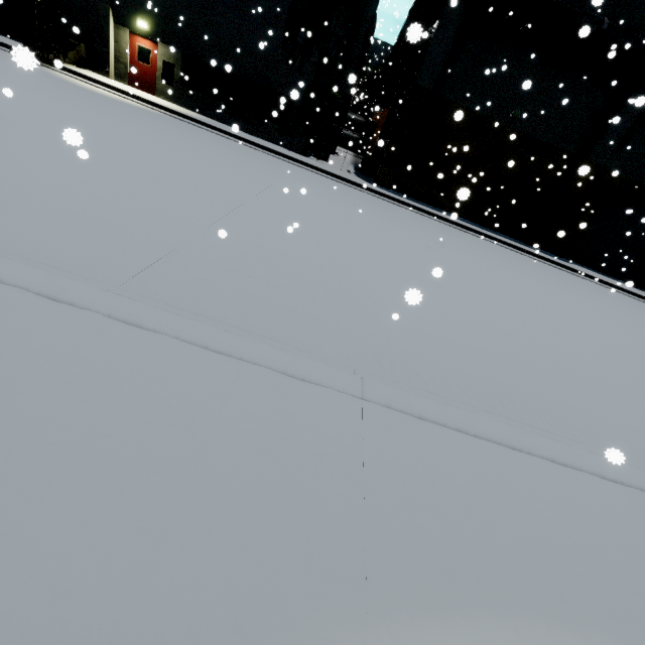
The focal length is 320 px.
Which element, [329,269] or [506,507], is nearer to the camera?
[506,507]

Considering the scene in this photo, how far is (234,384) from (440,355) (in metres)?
3.53

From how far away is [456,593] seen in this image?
2.08m

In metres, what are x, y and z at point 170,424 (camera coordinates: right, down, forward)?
(-1.11, 0.75, 2.36)

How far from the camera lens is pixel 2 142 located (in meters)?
6.20

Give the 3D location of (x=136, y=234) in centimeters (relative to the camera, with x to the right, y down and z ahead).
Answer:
(-291, -138, 504)

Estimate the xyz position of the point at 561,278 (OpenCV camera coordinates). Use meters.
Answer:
(11.43, -2.09, 15.41)

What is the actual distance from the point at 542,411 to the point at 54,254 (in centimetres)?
696

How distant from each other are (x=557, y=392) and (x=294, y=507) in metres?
5.34

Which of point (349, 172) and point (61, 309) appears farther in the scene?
point (349, 172)

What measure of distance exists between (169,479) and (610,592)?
11.0ft

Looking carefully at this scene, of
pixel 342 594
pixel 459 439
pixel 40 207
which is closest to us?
pixel 342 594

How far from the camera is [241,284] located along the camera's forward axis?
15.9 feet

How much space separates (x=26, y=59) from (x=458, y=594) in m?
5.31

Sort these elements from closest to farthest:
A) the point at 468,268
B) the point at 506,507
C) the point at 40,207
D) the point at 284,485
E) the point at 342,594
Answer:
the point at 342,594, the point at 284,485, the point at 506,507, the point at 40,207, the point at 468,268

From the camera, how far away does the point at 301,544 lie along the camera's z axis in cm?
200

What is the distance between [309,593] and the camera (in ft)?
5.96

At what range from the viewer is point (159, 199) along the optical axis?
655 centimetres

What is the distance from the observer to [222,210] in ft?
23.8

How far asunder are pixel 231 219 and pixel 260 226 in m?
0.64

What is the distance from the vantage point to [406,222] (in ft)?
45.1

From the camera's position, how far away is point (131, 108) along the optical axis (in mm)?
13758

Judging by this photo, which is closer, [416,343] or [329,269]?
[416,343]
